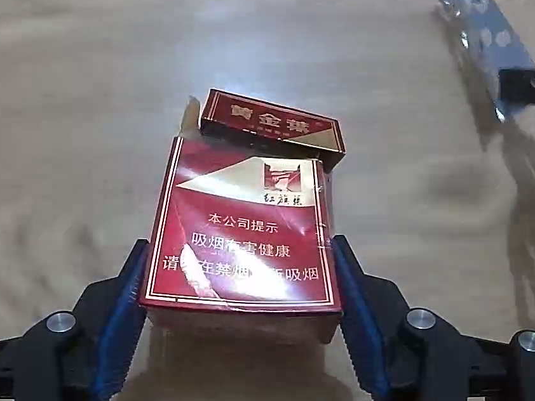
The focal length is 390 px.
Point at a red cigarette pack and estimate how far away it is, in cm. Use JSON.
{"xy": [240, 245], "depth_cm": 11.1}
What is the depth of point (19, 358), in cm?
6.2
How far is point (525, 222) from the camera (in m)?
0.158
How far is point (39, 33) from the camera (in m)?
0.220
